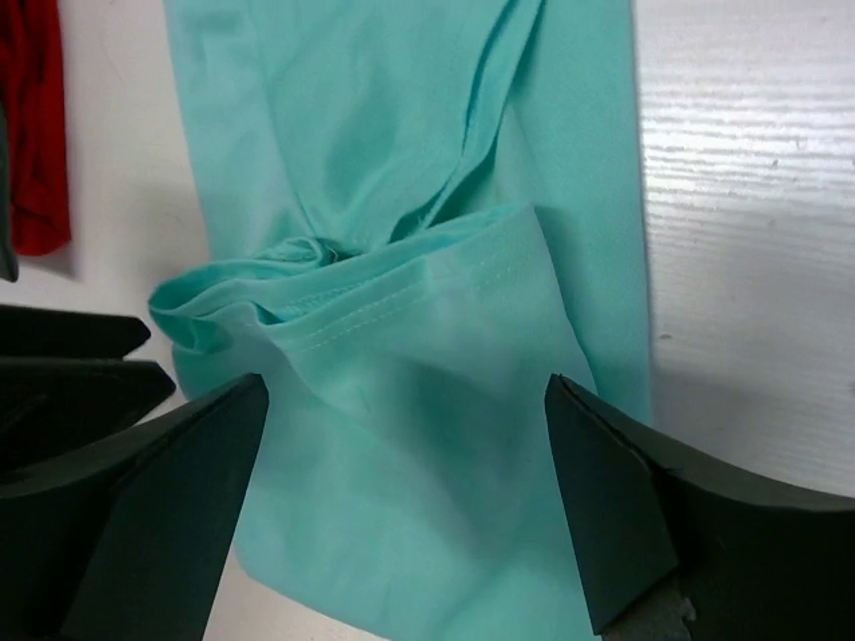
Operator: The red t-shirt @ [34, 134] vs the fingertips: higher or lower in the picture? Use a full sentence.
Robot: The red t-shirt @ [34, 134] is higher in the picture.
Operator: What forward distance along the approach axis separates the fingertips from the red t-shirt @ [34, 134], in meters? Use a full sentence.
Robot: Moving straight along its axis, the tool tip reaches the level of the red t-shirt @ [34, 134] after 0.227 m.
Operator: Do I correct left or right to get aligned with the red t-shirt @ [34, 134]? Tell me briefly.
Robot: The red t-shirt @ [34, 134] is positioned to the gripper's left.
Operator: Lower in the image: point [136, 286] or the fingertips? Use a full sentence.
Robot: In the image, the fingertips appear lower than point [136, 286].
